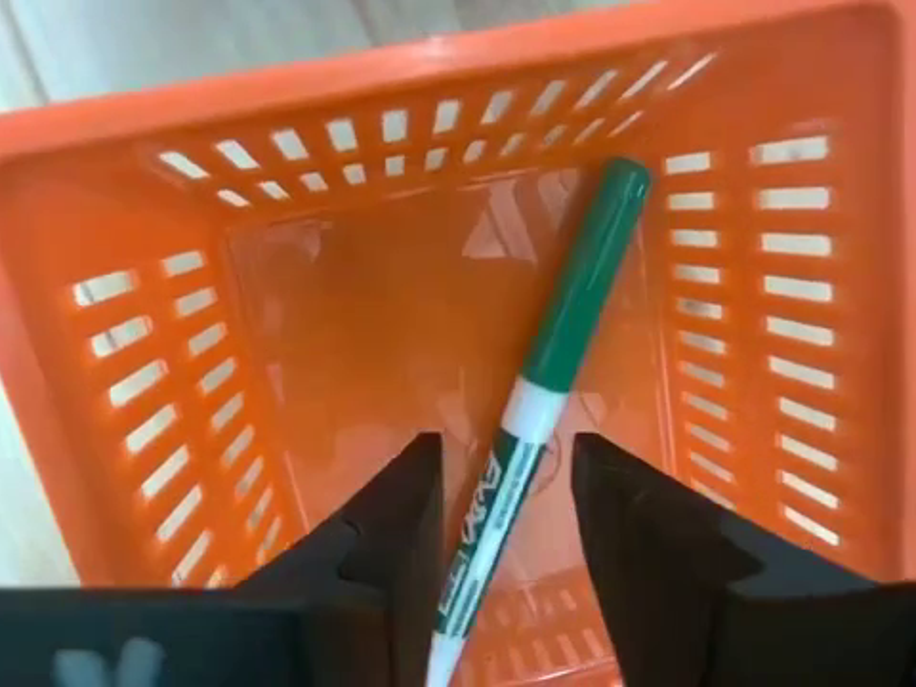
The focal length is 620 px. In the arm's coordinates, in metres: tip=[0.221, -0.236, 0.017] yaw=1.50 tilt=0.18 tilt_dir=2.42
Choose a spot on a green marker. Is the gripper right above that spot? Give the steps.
Green marker: at (546, 390)
Spot straight below the gripper: (482, 402)
Offset right in the picture ≈ 0.012 m
Offset up in the picture ≈ 0.005 m
Picture right, in the arm's axes = (cos(yaw), sin(yaw)) = (cos(1.50), sin(1.50)) = (0.071, 0.997)
Picture up, in the arm's axes = (-sin(yaw), cos(yaw)) = (-0.997, 0.071)
Move = offset right * picture right + offset up * picture up = 0.012 * (0.071, 0.997) + 0.005 * (-0.997, 0.071) = (-0.004, 0.012) m
New position = tip + move = (0.221, -0.236) + (-0.004, 0.012) = (0.217, -0.224) m
Length of the move = sqrt((-0.004)^2 + 0.012^2) = 0.013 m
Lined up (within 0.02 m)? 0.013 < 0.02, so yes
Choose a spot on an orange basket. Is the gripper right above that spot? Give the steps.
Orange basket: at (86, 353)
Spot straight below the gripper: (482, 402)
Offset right in the picture ≈ -0.059 m
Offset up in the picture ≈ 0.023 m
Picture right, in the arm's axes = (cos(yaw), sin(yaw)) = (cos(1.50), sin(1.50)) = (0.071, 0.997)
Picture up, in the arm's axes = (-sin(yaw), cos(yaw)) = (-0.997, 0.071)
Move = offset right * picture right + offset up * picture up = -0.059 * (0.071, 0.997) + 0.023 * (-0.997, 0.071) = (-0.027, -0.057) m
New position = tip + move = (0.221, -0.236) + (-0.027, -0.057) = (0.194, -0.293) m
Length of the move = sqrt((-0.027)^2 + (-0.057)^2) = 0.063 m
Lined up (within 0.02 m)? 0.063 >= 0.02, so no
